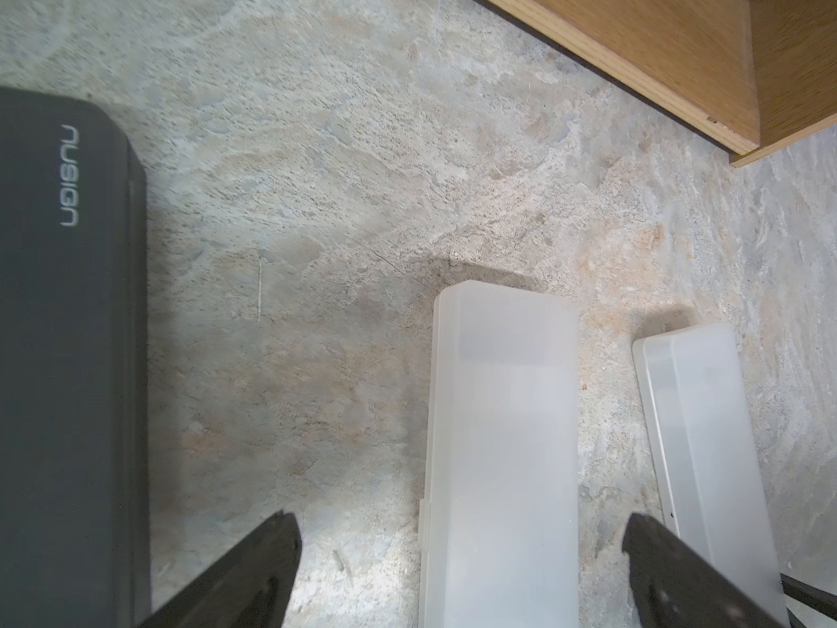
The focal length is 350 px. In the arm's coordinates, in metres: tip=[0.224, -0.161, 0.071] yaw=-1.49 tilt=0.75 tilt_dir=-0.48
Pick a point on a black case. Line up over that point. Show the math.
Black case: pixel (60, 536)
Where the gripper would land: (399, 471)
Offset right in the picture ~ -0.094 m
Offset up in the picture ~ 0.000 m
Picture right, in the arm's axes = (cos(yaw), sin(yaw)) = (cos(-1.49), sin(-1.49)) = (0.081, -0.997)
Picture up, in the arm's axes = (-sin(yaw), cos(yaw)) = (0.997, 0.081)
Move = offset right * picture right + offset up * picture up = -0.094 * (0.081, -0.997) + 0.000 * (0.997, 0.081) = (-0.008, 0.094) m
Goal = tip + move = (0.224, -0.161) + (-0.008, 0.094) = (0.216, -0.067) m
Distance to move = sqrt((-0.008)**2 + 0.094**2) = 0.094 m
Lined up to begin with (within 0.02 m)? 0.094 >= 0.02, so no
